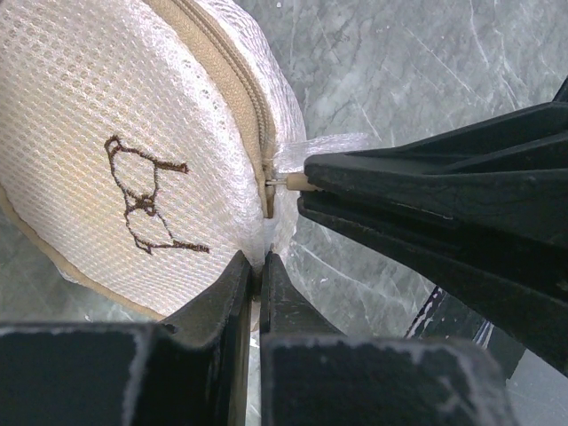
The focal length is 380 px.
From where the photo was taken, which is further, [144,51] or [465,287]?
[144,51]

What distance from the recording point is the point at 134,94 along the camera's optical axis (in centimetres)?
12.5

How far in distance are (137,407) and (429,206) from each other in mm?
72

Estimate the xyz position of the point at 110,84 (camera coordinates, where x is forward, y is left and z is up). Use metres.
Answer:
(0.127, 0.058, 0.043)

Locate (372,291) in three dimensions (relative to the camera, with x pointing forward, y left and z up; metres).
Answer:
(0.312, -0.072, -0.064)

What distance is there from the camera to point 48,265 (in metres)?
0.238

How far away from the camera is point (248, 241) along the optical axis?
0.127 metres

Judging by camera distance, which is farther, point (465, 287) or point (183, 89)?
point (183, 89)

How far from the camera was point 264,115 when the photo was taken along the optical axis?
0.117 meters

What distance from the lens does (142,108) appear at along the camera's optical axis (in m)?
0.126

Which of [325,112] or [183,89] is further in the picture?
[325,112]

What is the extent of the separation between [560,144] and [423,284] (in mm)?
254

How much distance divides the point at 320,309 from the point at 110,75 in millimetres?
227

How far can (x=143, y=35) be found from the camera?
109 mm

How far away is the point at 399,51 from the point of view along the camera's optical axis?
325 mm

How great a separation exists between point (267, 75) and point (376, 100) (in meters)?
0.219

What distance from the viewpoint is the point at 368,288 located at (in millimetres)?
311

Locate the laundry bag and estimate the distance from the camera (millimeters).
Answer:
(97, 133), 141 millimeters
